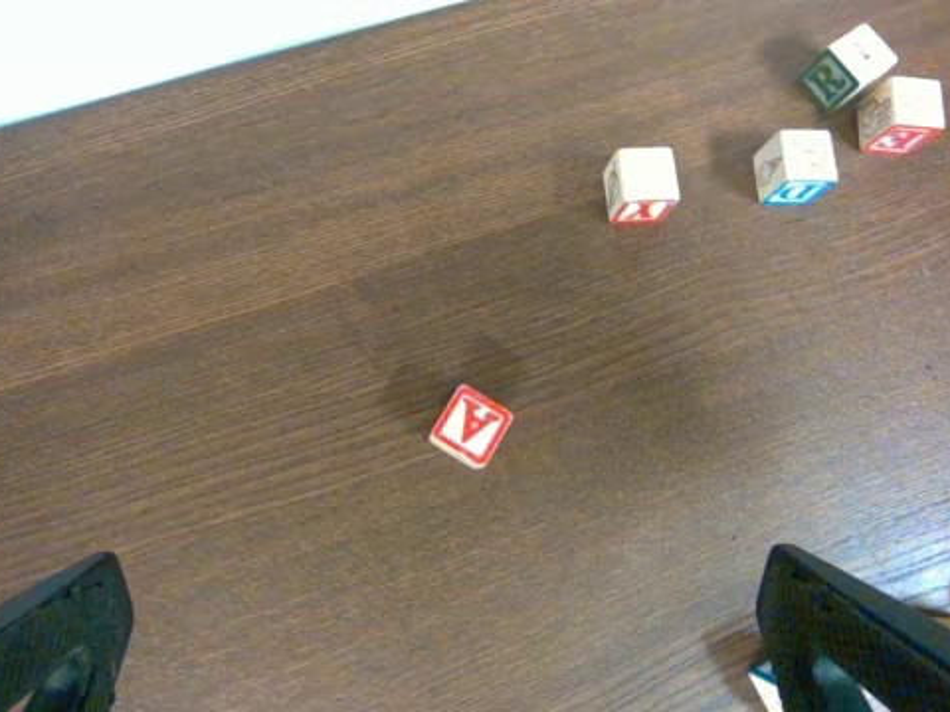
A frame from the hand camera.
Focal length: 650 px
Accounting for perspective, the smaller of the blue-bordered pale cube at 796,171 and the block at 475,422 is the block.
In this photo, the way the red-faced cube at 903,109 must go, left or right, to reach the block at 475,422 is left.
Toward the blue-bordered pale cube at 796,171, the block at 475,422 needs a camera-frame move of 178 millimetres to the right, 134 millimetres up and 40 millimetres forward.
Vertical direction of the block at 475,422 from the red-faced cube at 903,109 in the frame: down
